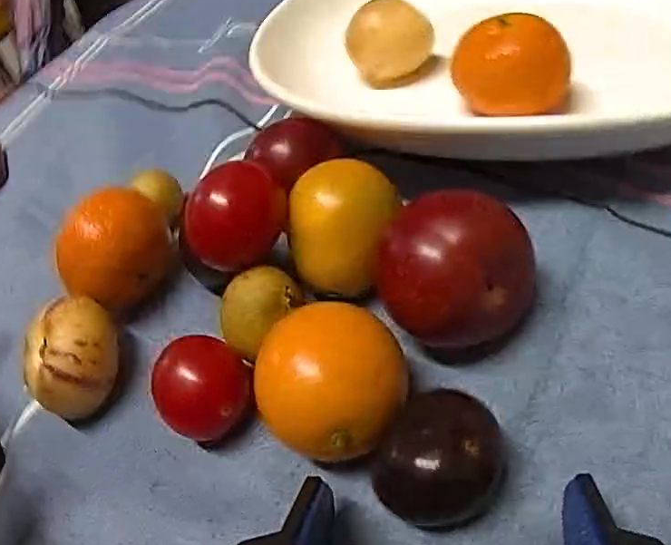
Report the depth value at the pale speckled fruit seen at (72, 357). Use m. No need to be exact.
0.16 m
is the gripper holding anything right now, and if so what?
nothing, it looks empty
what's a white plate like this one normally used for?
it's normally used for serving or holding food.
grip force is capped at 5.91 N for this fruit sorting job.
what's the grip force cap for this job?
the grip force is capped at 5.91 N.
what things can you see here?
assorted round fruit, white plate, blue cloth, gripper tips
